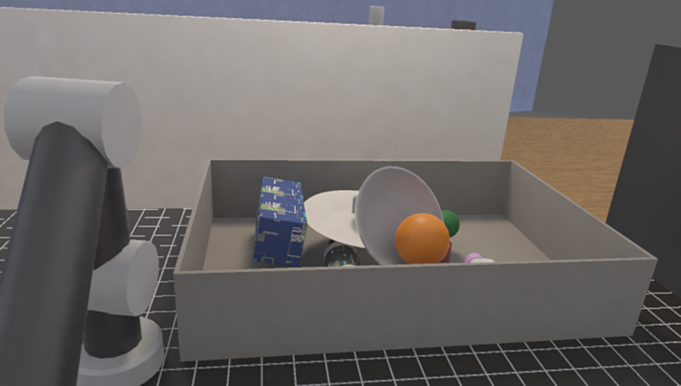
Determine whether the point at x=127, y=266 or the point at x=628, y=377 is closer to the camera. The point at x=127, y=266
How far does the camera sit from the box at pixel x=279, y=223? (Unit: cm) 69.6 cm
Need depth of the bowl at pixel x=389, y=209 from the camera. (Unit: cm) 74.2 cm
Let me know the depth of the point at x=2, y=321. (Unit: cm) 33.4 cm
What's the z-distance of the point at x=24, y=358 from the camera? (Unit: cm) 32.1 cm
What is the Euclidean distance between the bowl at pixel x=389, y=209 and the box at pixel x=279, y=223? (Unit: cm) 16.6 cm
